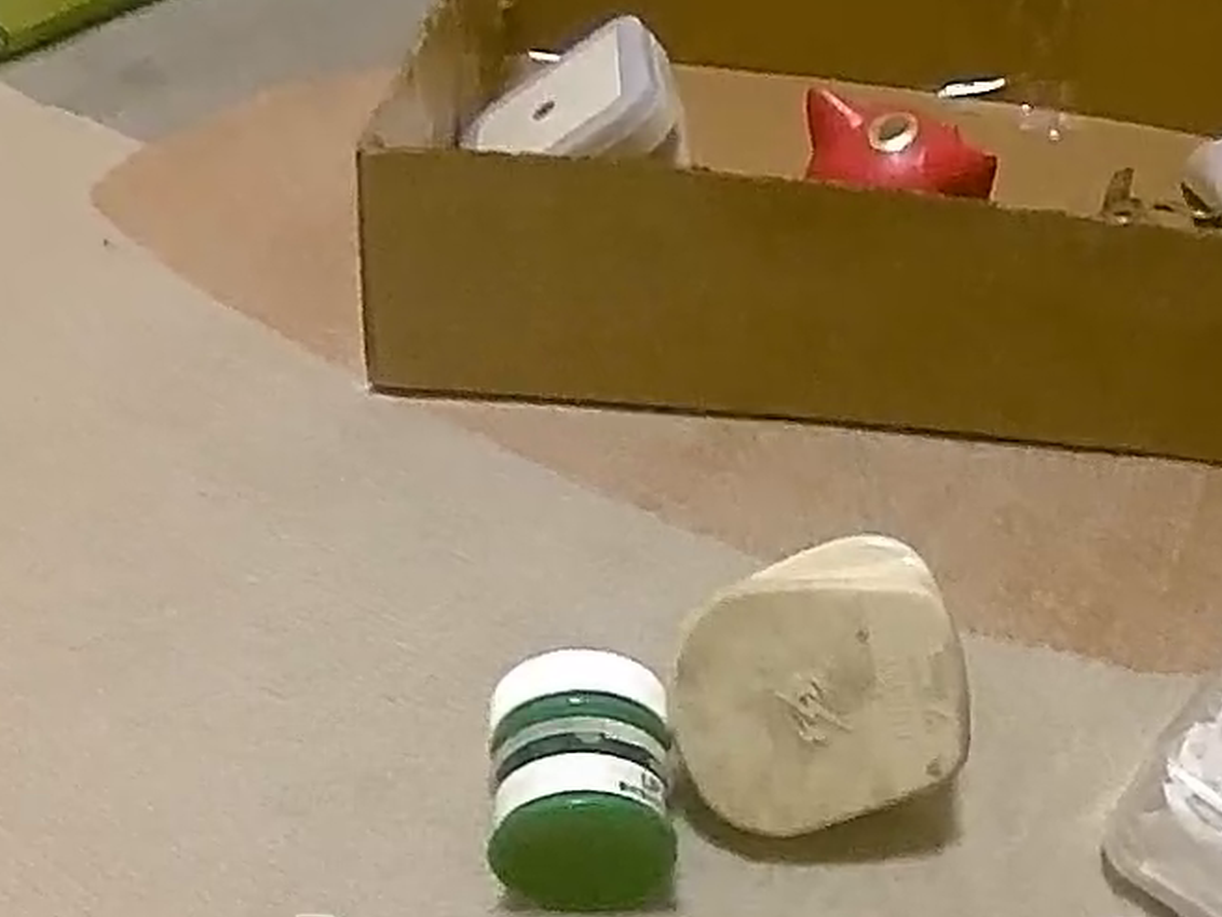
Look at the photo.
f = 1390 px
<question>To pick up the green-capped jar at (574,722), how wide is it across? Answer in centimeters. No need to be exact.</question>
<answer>3 centimeters</answer>
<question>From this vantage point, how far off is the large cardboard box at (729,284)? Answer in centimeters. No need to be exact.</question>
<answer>30 centimeters</answer>
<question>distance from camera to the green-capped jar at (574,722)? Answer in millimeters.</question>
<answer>222 millimeters</answer>
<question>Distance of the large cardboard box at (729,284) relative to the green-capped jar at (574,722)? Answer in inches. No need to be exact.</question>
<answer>5 inches</answer>
